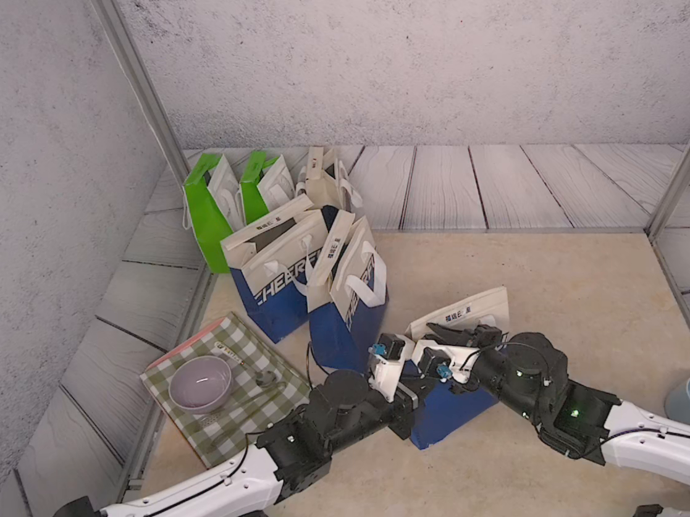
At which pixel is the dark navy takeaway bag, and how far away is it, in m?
(325, 183), 0.997 m
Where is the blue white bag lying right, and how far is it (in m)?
(347, 293), 0.840 m
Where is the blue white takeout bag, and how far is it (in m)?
(271, 261), 0.873 m
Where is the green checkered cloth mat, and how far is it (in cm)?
(230, 382), 88.9 cm
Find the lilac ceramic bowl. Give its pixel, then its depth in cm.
(202, 383), 92.9 cm
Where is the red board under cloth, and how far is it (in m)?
(198, 336), 1.025 m
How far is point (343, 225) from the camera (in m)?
0.88
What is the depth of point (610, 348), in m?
1.00
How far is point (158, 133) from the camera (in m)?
1.01
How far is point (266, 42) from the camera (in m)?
0.90
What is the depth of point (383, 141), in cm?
107.2
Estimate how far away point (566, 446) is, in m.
0.55
